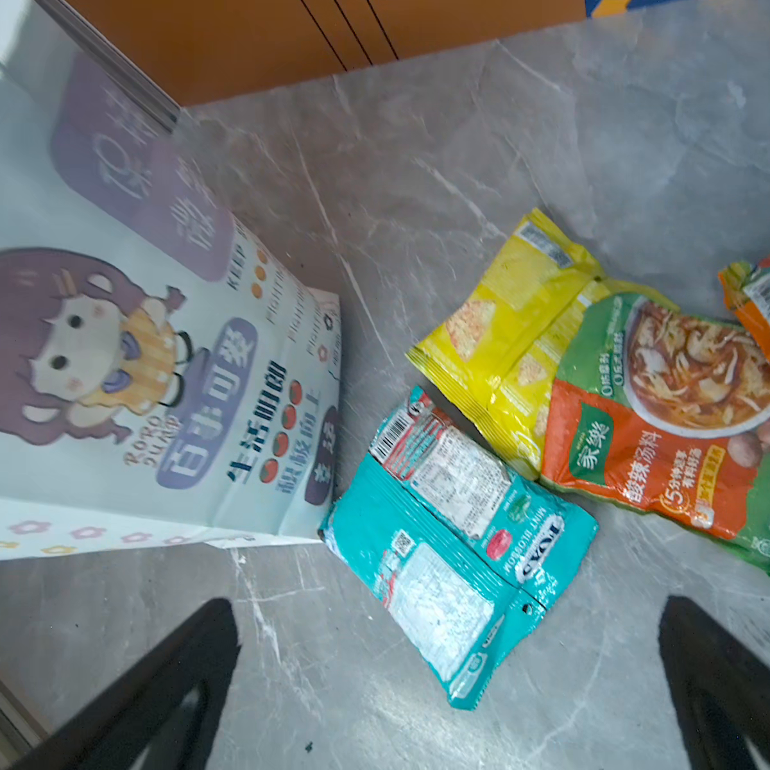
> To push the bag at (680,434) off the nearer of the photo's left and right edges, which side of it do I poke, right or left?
left
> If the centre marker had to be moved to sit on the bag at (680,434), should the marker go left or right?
right
